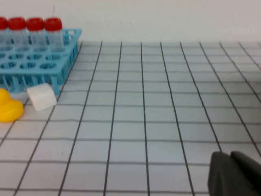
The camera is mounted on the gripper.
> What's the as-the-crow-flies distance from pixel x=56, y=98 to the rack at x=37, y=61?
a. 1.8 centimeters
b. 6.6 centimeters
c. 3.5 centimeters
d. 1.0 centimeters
b.
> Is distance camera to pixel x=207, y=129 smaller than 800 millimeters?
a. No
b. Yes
b.
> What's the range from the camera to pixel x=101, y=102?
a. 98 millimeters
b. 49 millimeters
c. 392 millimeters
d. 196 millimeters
c.
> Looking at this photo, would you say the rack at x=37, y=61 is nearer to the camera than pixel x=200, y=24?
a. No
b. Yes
b.
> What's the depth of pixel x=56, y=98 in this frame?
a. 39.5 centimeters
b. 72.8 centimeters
a.
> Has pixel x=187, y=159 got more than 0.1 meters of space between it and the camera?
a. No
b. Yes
b.
